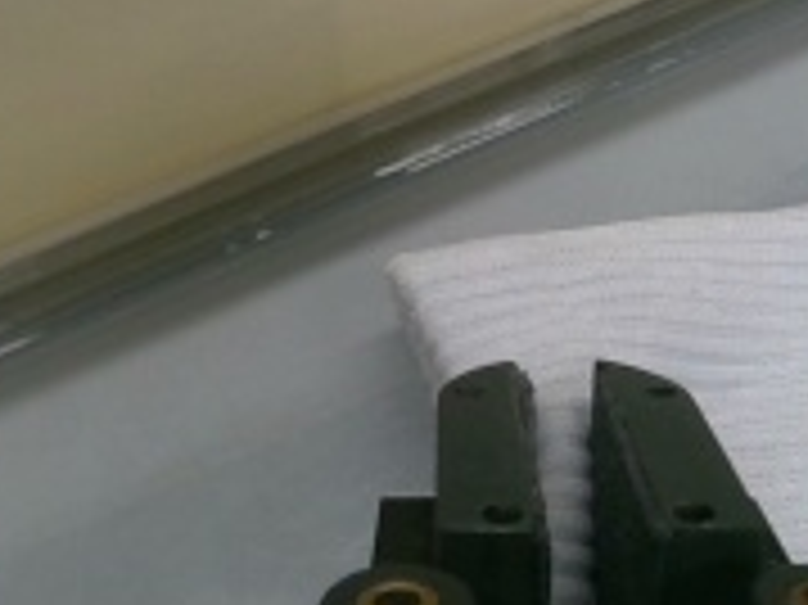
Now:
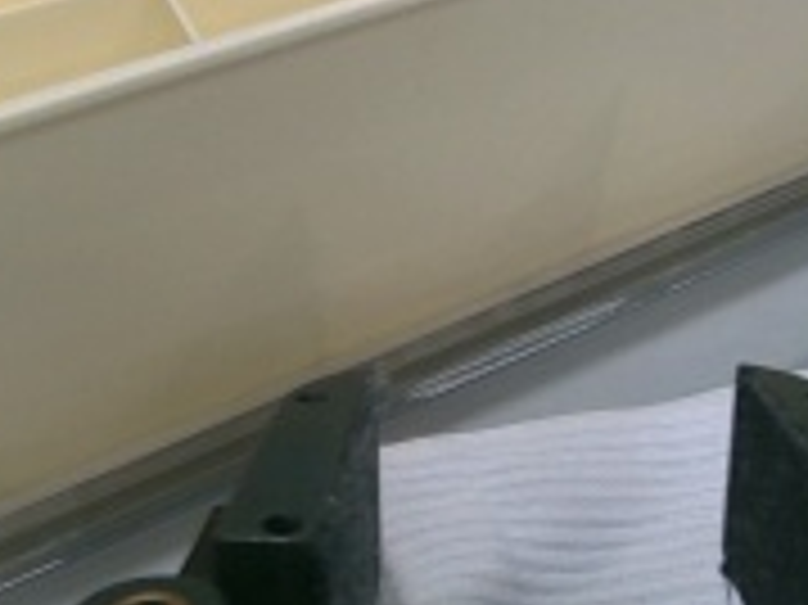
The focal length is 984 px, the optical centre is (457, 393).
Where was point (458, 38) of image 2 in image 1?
out of view
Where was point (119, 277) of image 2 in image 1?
out of view
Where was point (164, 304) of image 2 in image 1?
[134, 6]
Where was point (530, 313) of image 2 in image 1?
[585, 53]
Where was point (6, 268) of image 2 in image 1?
out of view
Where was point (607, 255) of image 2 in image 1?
out of view
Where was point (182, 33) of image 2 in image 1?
out of view
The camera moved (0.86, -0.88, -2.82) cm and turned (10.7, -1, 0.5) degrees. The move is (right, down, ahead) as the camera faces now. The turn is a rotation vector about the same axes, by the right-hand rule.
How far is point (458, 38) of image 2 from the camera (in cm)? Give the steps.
Match in image 1: out of view, so can't triangulate
Depth by eye ~ 13.3 cm
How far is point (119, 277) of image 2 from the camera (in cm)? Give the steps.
Match in image 1: out of view, so can't triangulate
Depth by eye ~ 13.6 cm
